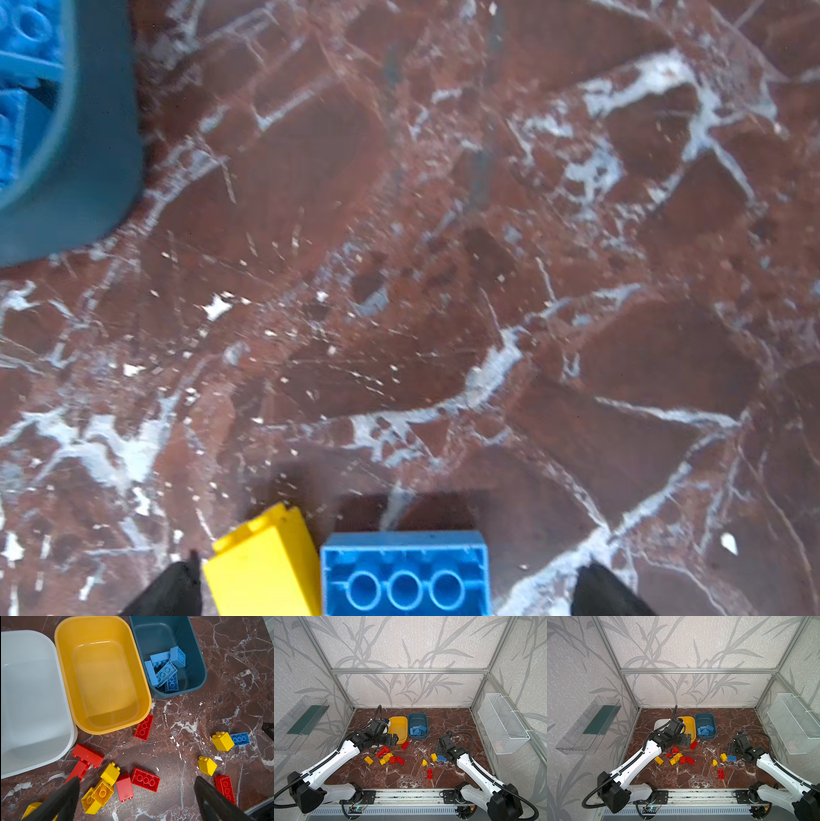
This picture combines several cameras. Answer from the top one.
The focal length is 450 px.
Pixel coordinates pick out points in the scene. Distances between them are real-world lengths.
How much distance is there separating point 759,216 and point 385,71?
0.607 feet

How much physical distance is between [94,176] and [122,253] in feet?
0.15

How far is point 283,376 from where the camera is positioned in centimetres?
20.6

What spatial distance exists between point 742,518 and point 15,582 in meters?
0.32

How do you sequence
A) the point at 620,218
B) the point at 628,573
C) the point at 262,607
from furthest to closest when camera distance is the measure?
the point at 620,218
the point at 628,573
the point at 262,607

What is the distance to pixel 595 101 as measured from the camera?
0.23 metres

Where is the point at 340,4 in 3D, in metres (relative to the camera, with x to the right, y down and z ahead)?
(-0.038, -0.147, 0.238)

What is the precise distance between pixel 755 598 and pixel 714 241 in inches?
5.49

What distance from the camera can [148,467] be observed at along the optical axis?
0.20 metres

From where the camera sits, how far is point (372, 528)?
19.4 centimetres

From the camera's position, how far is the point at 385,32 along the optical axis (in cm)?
23.5

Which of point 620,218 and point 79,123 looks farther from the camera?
point 620,218

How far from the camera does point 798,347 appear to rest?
20.4 cm

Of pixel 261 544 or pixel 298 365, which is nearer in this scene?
pixel 261 544

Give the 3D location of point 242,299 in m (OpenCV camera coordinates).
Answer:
(-0.082, -0.004, 0.213)

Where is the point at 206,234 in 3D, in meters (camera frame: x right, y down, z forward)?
(-0.102, -0.034, 0.218)

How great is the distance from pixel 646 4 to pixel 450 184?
0.13m

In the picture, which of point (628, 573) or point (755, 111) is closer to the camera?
point (628, 573)

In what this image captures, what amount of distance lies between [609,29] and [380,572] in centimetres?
25.6

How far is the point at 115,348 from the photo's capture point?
8.26 inches

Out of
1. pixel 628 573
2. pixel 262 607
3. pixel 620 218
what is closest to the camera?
pixel 262 607

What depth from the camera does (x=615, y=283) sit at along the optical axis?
8.28 inches

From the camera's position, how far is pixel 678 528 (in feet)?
0.63
